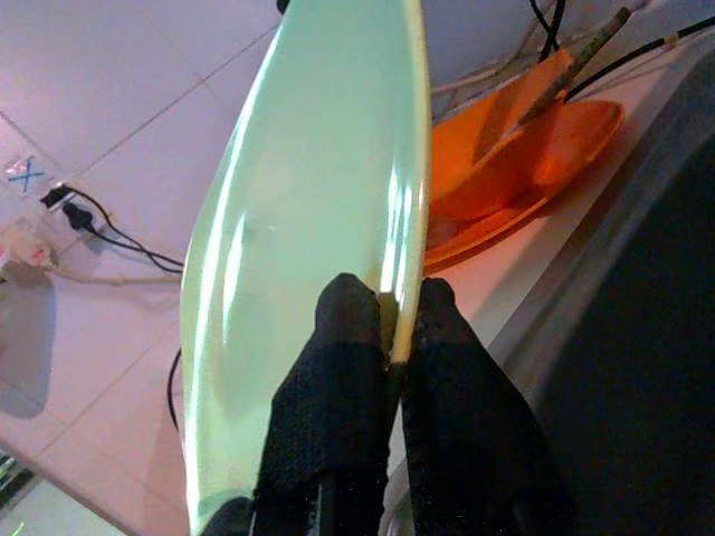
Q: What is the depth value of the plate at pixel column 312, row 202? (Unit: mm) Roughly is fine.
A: 167 millimetres.
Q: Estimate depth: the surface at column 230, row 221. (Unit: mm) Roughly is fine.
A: 218 millimetres.
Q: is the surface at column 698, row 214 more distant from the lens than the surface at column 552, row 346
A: Yes.
